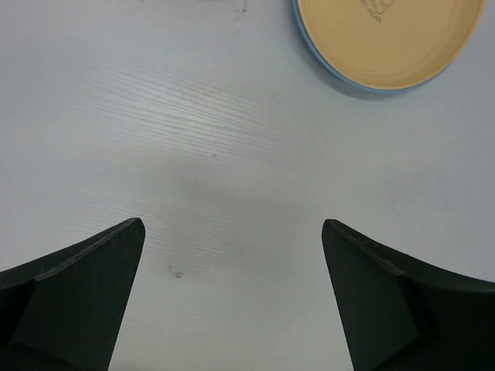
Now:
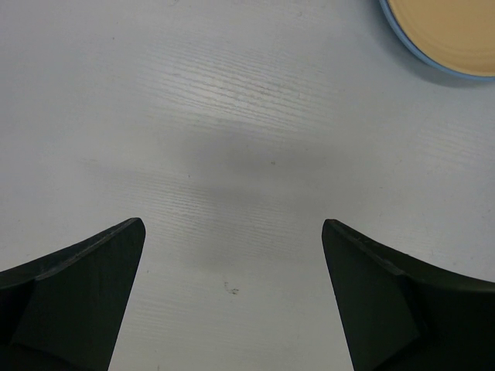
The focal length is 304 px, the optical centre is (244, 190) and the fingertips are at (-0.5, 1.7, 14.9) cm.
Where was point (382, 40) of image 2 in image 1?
[305, 60]
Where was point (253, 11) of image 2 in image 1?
[198, 26]
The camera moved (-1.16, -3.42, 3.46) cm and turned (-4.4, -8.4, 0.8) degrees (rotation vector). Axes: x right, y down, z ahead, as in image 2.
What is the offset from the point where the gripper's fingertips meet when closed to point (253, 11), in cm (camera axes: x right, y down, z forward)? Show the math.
Match in image 1: (198, 26)
Lens distortion: small
Without the rotation = (198, 26) rotated by (4.4, 8.4, -0.8) degrees = (239, -3)
Disparity in x = 239 − 253 = -14 px
Pixels from centre = 239 − 244 = -5 px
Depth = (focal length × move right − pixels from centre × move ahead) ÷ disparity = (304 × (-1.16) − (-5) × 3.46) ÷ (-14) = (-352.64 − (-17.3)) ÷ (-14) = -335.34 ÷ (-14) = 24.0 cm
Right of the camera ≈ 0.7 cm
Down from the camera ≈ -14.3 cm
Offset = (right, down, depth) − fingertips = (0.7, -14.3, 24.0) − (-0.5, 1.7, 14.9) = (1.2, -16.0, 9.1) cm
Is that point where the fingertips would close? no
